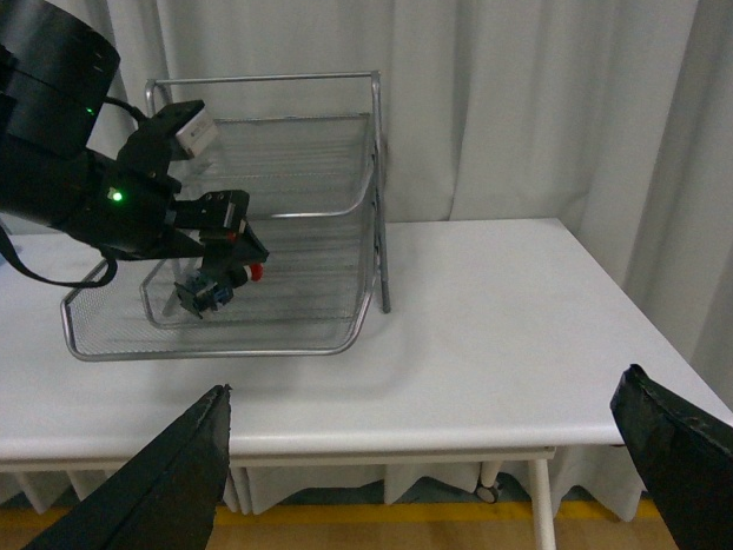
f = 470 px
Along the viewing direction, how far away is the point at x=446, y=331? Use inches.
21.4 in
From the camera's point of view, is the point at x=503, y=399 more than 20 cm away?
Yes
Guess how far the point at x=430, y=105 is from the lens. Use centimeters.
67.8 cm
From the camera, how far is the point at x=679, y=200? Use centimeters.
72.9 cm
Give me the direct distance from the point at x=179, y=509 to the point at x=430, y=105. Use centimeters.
67.7 cm
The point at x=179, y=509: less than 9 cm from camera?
Yes
